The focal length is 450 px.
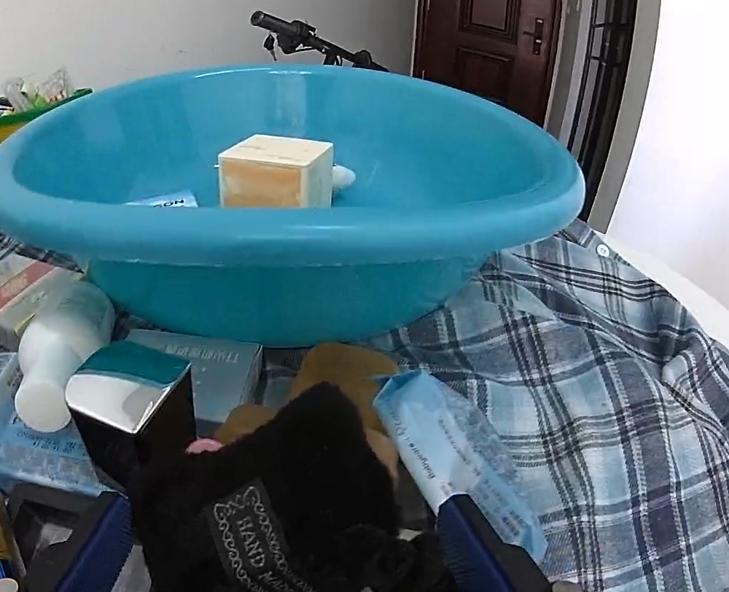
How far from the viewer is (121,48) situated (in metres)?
0.834

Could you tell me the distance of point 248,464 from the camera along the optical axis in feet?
0.308

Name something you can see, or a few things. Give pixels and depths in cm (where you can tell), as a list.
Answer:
- black fabric hair band [275,524]
- similar box [275,181]: 26.5 cm

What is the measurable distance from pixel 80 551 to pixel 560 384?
0.690 ft

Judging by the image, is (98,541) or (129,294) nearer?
(98,541)

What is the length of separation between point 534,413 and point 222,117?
0.342 metres

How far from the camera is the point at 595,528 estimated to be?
14.8cm

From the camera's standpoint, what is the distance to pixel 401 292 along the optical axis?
179 millimetres

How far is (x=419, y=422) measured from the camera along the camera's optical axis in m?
0.143

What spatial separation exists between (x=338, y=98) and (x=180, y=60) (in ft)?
3.098

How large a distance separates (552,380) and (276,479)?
0.539 ft

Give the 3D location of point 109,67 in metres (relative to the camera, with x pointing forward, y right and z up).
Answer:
(0.823, -0.544, 0.565)

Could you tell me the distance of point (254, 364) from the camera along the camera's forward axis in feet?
0.597

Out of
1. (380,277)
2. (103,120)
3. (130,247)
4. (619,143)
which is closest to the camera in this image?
(130,247)

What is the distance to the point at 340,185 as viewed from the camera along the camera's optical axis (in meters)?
0.345

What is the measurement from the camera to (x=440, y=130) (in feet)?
1.128

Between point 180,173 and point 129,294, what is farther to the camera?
point 180,173

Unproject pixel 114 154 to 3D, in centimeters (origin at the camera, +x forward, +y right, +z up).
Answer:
(29.8, -18.6, 11.8)
